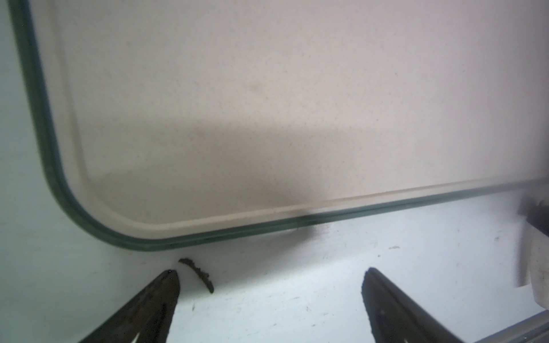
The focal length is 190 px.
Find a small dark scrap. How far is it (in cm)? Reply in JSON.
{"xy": [200, 273], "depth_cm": 9.9}
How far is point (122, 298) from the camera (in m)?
0.09
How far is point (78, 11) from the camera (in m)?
0.07
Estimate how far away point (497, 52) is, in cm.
13.2
